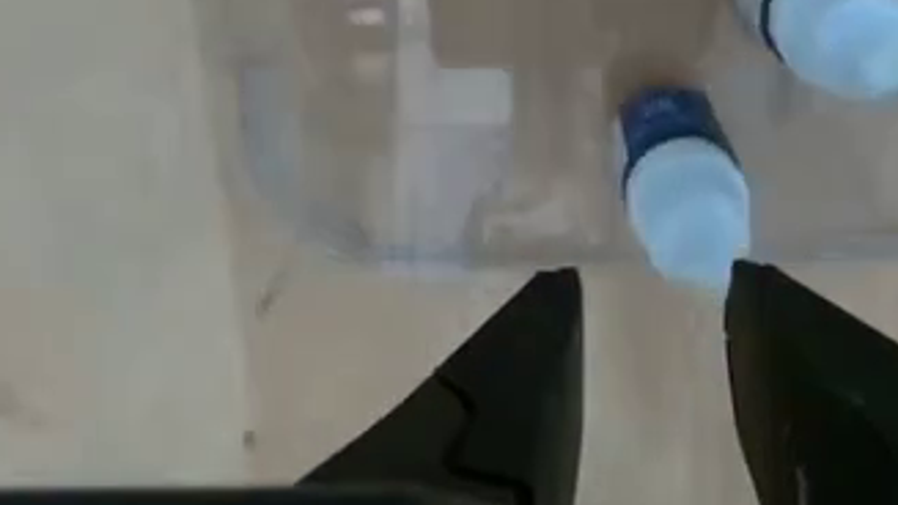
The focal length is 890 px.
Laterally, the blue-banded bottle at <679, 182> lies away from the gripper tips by 0.6 centimeters right.
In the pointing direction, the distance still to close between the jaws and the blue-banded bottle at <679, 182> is 1.7 centimeters.
